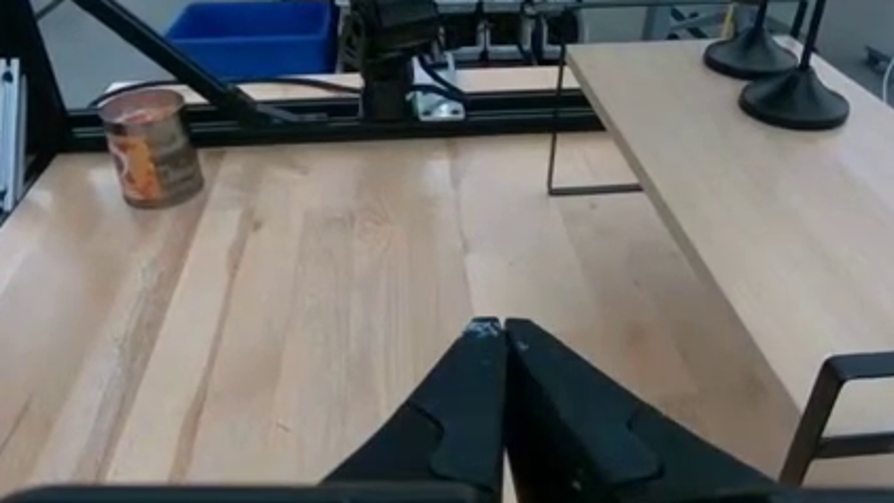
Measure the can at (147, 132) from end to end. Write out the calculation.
Actual size: about 11.0 cm
Edge pixels: (137, 91), (165, 205)
Size in the image = sqrt((165 - 137)^2 + (205 - 91)^2) = 117 px
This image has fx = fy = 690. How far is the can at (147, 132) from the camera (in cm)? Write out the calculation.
Distance from the camera = focal length * actual size / size in the image = 690 * 11.0 / 117 = 64.9 cm
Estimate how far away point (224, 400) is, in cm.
45.6
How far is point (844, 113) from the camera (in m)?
0.447
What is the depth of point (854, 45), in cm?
311.0
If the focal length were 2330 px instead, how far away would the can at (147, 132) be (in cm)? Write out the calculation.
Distance from the camera = focal length * actual size / size in the image = 2330 * 11.0 / 117 = 219.1 cm
